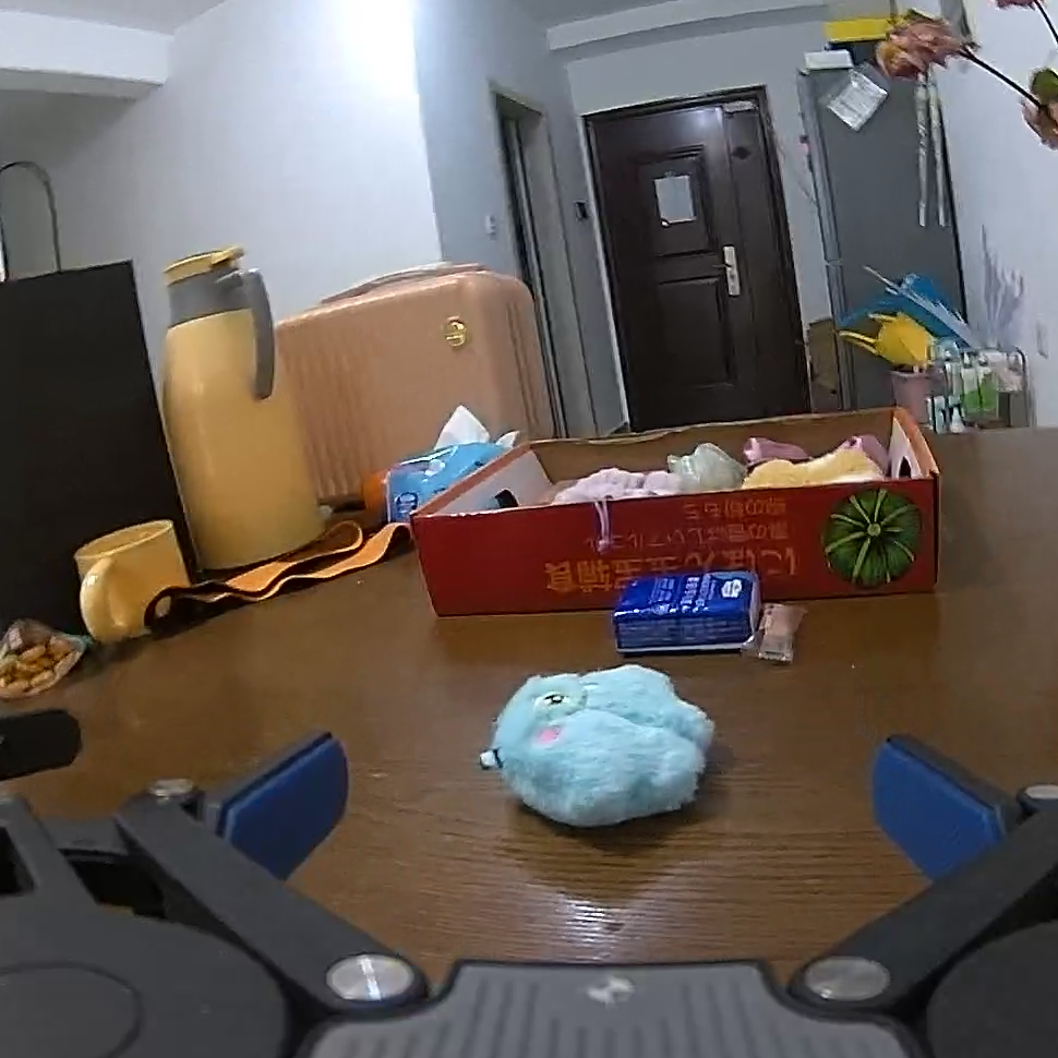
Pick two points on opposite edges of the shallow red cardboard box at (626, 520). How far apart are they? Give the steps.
Actual span ≈ 32.2 cm
Opposite edges: (414, 536), (939, 497)
Span in the image = sqrt((939 - 414)^2 + (536 - 497)^2) = 526 px
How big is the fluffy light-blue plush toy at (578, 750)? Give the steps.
Actual span ≈ 9.4 cm
Opposite edges: (481, 763), (713, 733)
Span in the image = sqrt((713 - 481)^2 + (763 - 733)^2) = 234 px
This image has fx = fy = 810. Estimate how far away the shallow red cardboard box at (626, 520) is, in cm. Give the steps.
Depth = focal length * actual span / span in the image = 810 * 32.2 / 526 = 49.6 cm
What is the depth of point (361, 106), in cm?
280.1
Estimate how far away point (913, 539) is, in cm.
43.9
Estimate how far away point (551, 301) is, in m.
4.234
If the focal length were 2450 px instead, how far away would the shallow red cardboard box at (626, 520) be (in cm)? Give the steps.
Depth = focal length * actual span / span in the image = 2450 * 32.2 / 526 = 150.0 cm
